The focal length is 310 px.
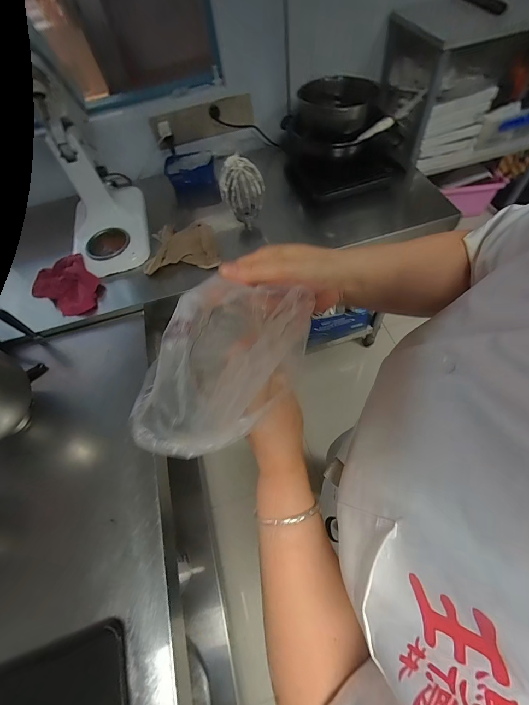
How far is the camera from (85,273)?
2.860 feet

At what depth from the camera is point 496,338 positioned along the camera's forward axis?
20.4cm

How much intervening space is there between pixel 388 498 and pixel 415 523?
2.9 cm

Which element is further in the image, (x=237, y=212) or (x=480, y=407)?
(x=237, y=212)

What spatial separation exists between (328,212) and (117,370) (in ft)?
2.68

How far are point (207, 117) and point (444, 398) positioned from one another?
1.23m

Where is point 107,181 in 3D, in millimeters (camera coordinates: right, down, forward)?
(-475, -517, 943)

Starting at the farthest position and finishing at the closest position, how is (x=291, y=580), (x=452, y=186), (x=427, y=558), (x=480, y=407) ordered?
(x=452, y=186) > (x=291, y=580) > (x=480, y=407) > (x=427, y=558)

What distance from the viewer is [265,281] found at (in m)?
0.28

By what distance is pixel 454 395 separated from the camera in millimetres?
218

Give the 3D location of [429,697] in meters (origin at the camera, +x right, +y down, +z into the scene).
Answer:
(0.071, 0.148, 0.134)

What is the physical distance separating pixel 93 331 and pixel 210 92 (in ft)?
3.00

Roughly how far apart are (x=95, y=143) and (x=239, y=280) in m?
1.15

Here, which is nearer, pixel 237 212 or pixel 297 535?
pixel 297 535

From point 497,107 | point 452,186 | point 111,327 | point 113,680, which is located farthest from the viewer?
point 452,186

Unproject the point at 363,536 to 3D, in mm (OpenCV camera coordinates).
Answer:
(67, 125, 211)

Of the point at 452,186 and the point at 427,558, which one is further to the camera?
the point at 452,186

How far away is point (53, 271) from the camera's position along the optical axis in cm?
88.6

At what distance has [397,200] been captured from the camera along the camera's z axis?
3.459 feet

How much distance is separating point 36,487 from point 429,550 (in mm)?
883

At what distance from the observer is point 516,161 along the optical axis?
133.5cm

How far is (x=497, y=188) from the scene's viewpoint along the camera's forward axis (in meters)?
1.43

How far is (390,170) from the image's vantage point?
38.00 inches
